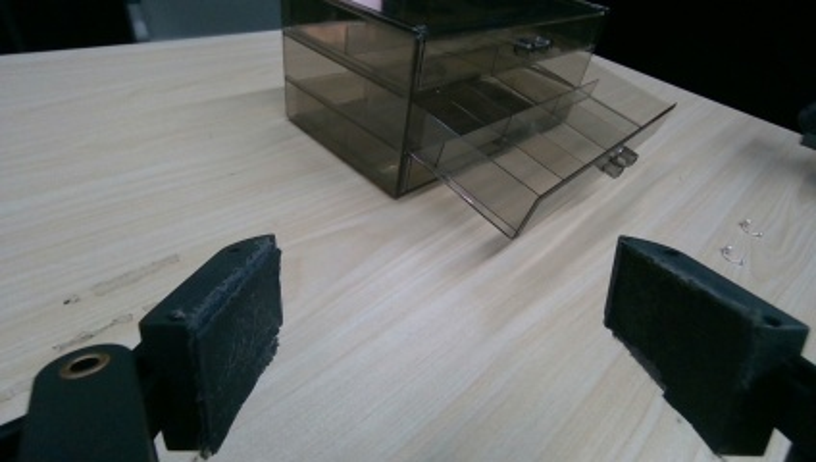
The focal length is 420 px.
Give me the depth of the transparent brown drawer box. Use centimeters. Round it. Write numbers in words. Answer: thirty-two centimetres
